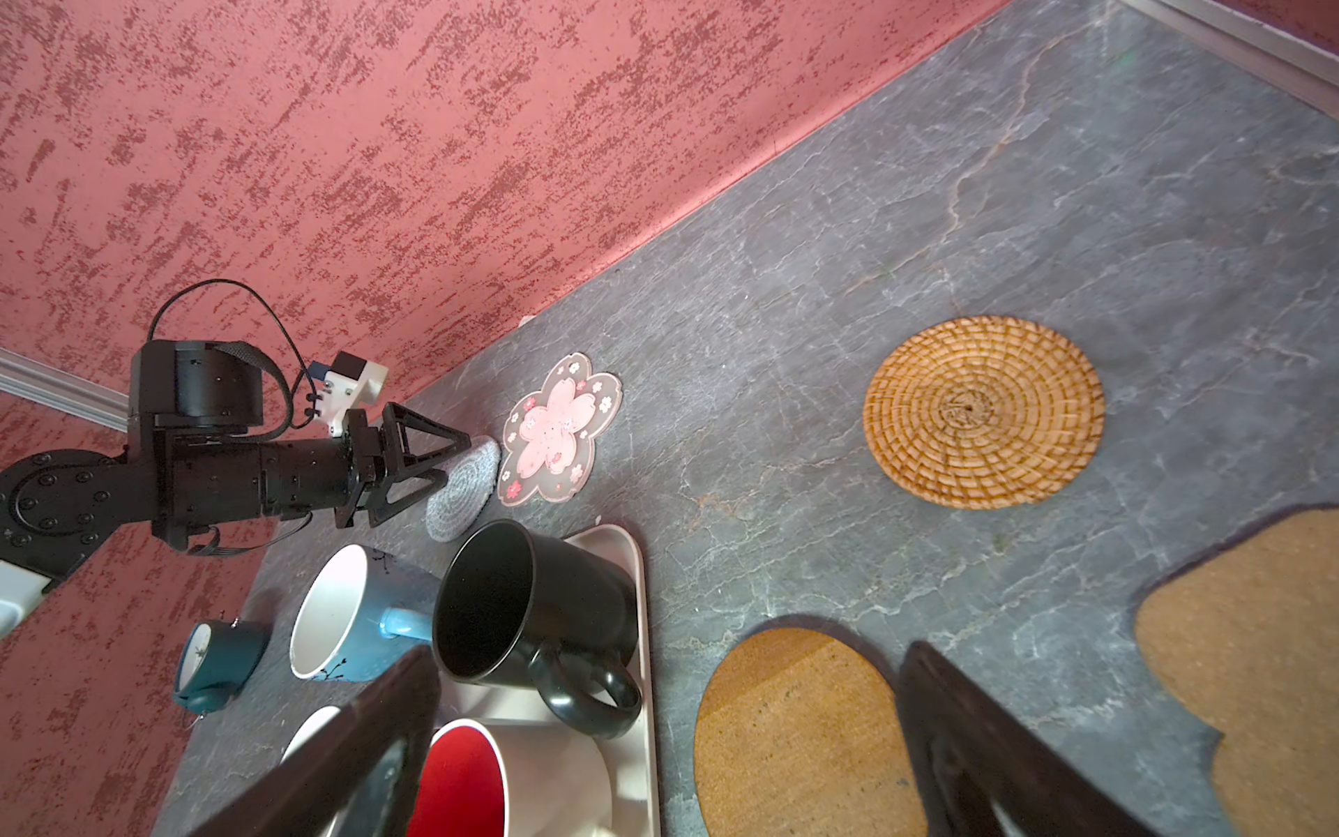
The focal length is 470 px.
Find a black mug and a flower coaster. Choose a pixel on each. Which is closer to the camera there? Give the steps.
Black mug: pixel (537, 605), depth ≈ 24.0 cm
Flower coaster: pixel (560, 416), depth ≈ 45.1 cm
Depths: 24.0 < 45.1
Closer to the camera: black mug
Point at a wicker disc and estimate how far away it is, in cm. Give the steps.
Position in the image: (983, 399)
Edge pixels: (984, 317), (984, 508)
Span in pixels = 508 − 317 = 191 px
Actual span ≈ 10.4 cm
Depth = focal length × actual span ÷ span in pixels = 470 × 10.4 ÷ 191 = 25.6 cm
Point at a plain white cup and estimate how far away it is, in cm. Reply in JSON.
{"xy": [555, 774], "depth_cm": 24.1}
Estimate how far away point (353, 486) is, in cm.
38.9
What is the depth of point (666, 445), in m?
0.365
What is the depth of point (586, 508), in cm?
38.3
